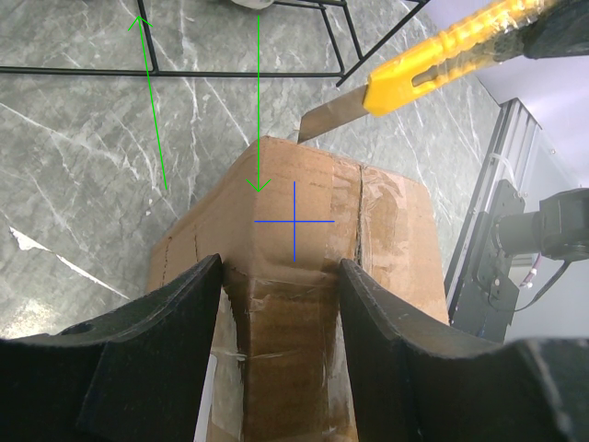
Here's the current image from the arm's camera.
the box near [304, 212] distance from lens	0.14 meters
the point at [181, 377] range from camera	0.10 meters
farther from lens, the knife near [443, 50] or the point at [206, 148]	The point at [206, 148]
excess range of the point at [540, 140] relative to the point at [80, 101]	0.40 meters
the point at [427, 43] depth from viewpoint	0.11 meters
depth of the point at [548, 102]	0.66 meters
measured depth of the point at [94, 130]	0.30 meters
